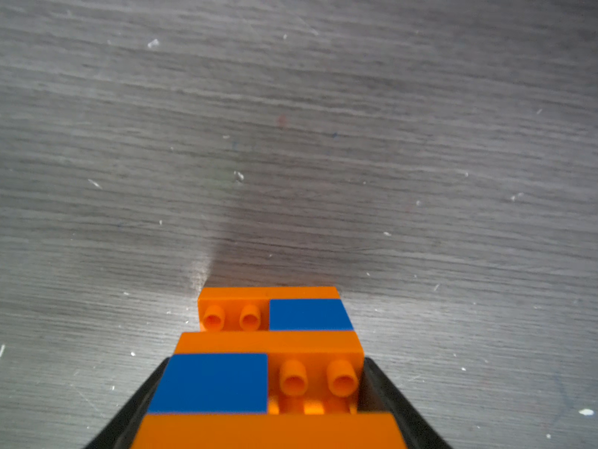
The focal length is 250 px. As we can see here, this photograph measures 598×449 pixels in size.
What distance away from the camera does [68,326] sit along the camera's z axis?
0.382ft

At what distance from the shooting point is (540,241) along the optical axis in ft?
0.392

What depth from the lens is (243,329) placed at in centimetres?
10.1

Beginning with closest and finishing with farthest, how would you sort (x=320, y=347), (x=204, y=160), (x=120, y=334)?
(x=320, y=347), (x=204, y=160), (x=120, y=334)

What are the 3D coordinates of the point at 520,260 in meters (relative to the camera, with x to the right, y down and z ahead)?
(0.098, 0.015, 0.122)

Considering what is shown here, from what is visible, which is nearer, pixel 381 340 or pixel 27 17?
pixel 27 17

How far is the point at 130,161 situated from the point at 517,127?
0.153 meters

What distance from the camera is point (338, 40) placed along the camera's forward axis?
0.092m

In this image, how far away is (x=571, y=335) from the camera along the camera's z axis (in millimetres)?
135

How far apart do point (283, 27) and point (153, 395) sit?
0.116 m

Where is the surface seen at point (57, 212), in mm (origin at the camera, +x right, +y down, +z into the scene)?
(-106, -5, 101)

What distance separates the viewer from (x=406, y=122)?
0.101 metres

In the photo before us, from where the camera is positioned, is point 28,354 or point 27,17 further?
point 28,354

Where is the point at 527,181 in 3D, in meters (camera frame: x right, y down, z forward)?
(0.093, -0.016, 0.111)

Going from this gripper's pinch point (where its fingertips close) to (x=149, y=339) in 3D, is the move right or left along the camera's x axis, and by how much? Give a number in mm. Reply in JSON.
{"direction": "left", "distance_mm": 68}

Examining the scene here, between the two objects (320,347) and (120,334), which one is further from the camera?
(120,334)

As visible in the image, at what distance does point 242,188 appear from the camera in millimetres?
104

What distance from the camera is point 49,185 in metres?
0.097

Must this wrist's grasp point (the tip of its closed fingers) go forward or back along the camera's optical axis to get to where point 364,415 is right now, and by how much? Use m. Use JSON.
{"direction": "back", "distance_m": 0.035}

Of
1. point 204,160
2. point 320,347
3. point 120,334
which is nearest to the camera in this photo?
point 320,347

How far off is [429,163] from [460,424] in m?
0.139

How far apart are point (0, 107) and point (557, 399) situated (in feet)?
0.958

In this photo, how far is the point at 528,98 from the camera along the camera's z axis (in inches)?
4.02

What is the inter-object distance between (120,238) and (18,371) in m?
0.100

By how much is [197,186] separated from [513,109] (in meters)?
0.126

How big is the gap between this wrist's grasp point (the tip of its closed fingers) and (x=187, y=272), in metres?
0.056

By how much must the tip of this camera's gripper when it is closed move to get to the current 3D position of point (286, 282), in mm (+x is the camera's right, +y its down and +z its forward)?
(1, -26, 23)
